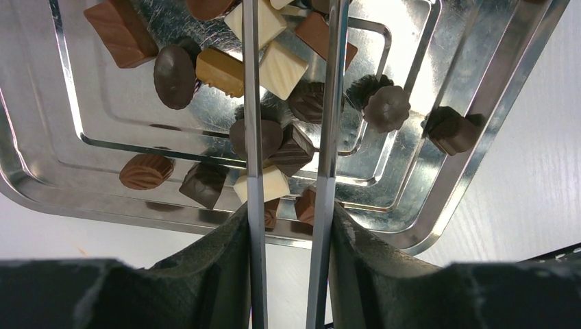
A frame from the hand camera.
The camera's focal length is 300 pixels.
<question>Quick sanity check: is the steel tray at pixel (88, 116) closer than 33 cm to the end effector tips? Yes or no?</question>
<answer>Yes</answer>
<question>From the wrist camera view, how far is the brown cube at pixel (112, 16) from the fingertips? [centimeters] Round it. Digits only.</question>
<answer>14</answer>
